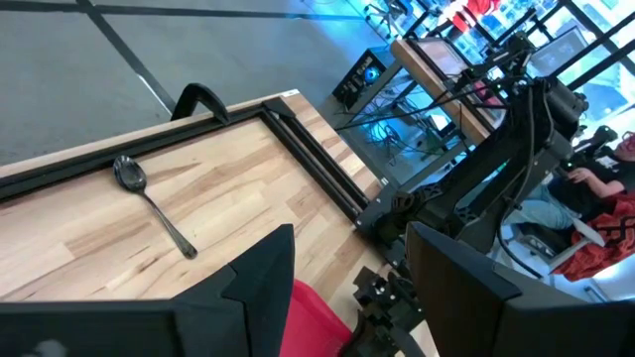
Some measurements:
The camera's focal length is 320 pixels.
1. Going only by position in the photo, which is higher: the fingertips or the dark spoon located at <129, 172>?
The dark spoon located at <129, 172>
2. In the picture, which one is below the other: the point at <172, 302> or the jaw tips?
The point at <172, 302>
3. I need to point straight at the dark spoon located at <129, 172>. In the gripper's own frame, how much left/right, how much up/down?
27.5 centimeters left; 8.2 centimeters down
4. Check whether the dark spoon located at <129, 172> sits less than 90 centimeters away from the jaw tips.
Yep
